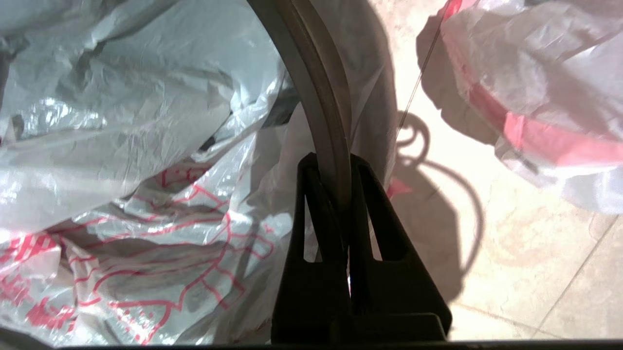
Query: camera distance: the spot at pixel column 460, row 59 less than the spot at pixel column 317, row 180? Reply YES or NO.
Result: NO.
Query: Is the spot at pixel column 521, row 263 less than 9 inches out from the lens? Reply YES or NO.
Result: NO.
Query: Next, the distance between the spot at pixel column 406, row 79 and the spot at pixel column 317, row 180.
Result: 11.9 inches.
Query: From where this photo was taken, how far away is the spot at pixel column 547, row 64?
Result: 5.9 inches.
